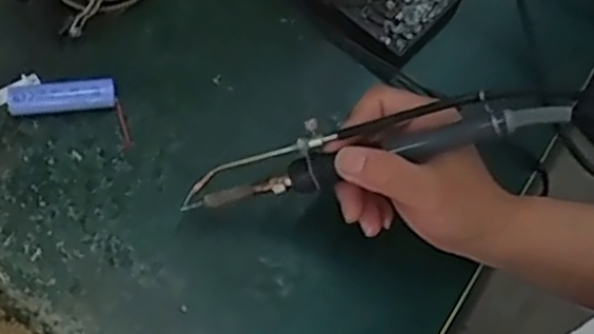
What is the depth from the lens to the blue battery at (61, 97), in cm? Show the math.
Edges: (6, 101), (116, 93)
Physical size across the line of sight: about 7.0 cm
Size in pixels = sqrt((116 - 6)^2 + (101 - 93)^2) = 110 px
Focal length: about 730 px
Distance from the camera = focal length * physical size / size in pixels = 730 * 7.0 / 110 = 46.5 cm
